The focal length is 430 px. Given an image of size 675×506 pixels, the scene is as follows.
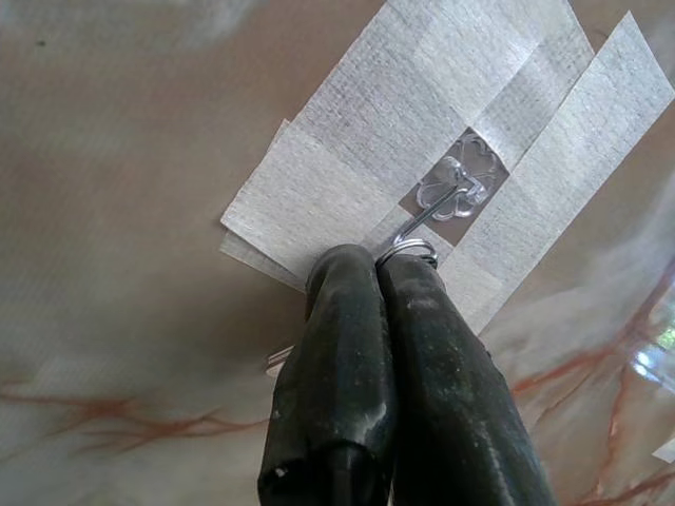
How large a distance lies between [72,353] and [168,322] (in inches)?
0.86

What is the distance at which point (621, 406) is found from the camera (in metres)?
0.212

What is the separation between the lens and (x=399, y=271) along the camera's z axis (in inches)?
4.05

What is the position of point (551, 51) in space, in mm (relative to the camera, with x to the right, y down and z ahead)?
(51, -45, 97)

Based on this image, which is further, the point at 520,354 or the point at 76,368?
the point at 520,354

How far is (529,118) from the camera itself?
0.104 metres

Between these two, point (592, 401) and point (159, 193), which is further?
point (592, 401)

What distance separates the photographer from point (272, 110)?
8.4 cm

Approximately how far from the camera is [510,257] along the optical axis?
0.409 feet

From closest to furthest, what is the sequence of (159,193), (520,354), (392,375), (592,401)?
(392,375)
(159,193)
(520,354)
(592,401)

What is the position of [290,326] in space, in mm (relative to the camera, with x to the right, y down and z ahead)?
(-11, 21, 112)

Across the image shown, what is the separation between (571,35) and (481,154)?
32 millimetres

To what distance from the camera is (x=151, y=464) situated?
124mm

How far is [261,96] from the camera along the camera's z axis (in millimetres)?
82

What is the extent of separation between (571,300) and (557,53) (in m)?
0.087

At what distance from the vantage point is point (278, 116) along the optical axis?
0.280ft

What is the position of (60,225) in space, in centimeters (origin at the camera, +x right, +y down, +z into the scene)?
(-5.2, -0.4, 8.1)

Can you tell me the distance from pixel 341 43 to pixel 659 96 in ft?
0.299

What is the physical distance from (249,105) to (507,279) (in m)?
0.093

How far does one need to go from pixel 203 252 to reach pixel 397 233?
1.89 inches

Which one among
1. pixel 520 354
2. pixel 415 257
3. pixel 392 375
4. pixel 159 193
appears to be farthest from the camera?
pixel 520 354

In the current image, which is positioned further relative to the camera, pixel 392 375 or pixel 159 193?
pixel 159 193

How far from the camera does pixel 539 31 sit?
93 millimetres
